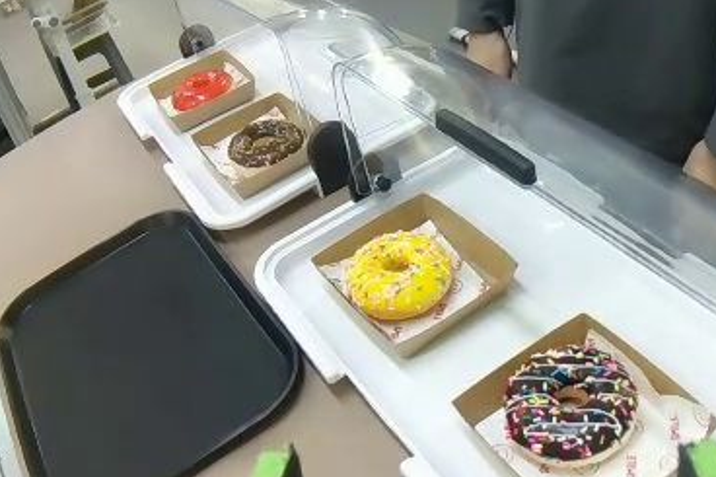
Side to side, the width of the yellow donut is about 3.4 inches.
